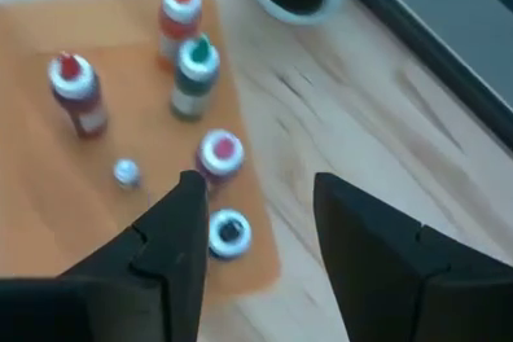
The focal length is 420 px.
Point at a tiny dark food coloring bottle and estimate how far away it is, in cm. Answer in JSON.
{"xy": [229, 229], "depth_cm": 27.1}
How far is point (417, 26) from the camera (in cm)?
46.8
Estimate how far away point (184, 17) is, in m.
0.333
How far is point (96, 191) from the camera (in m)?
0.359
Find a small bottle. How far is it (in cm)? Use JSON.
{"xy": [74, 79], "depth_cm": 28.9}
